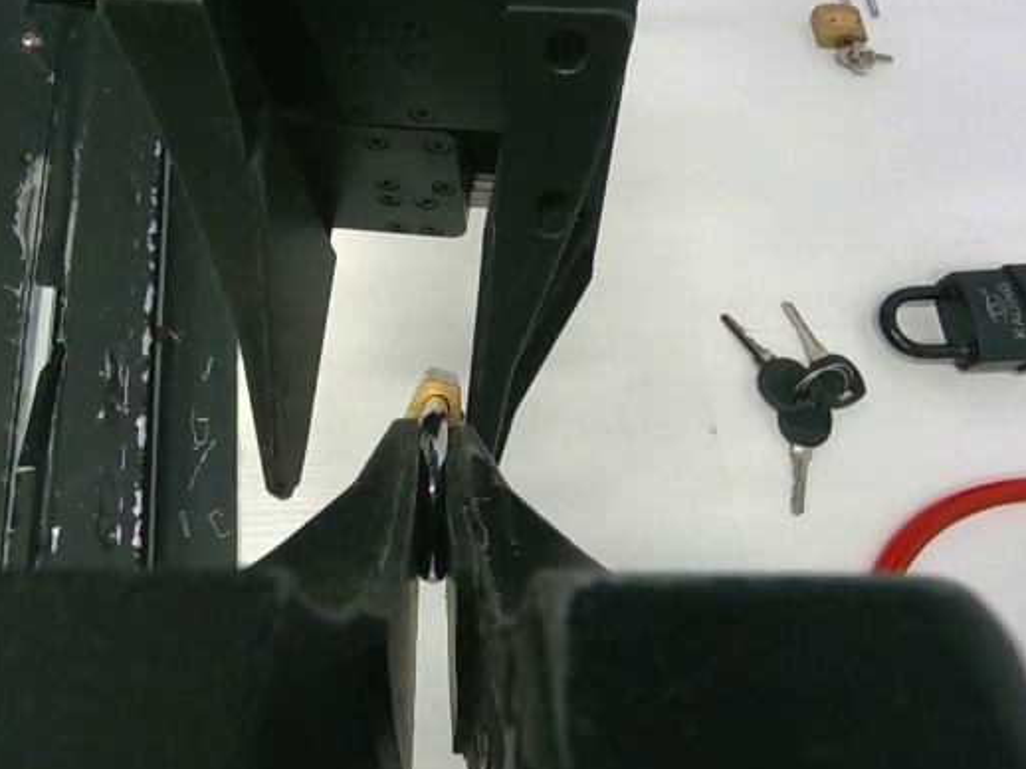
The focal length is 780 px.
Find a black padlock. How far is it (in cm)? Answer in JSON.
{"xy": [1001, 318], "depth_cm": 39.7}
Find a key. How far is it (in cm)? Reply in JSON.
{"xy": [834, 383], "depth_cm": 39.4}
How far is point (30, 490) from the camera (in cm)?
35.7
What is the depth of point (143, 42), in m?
0.140
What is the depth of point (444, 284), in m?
0.411
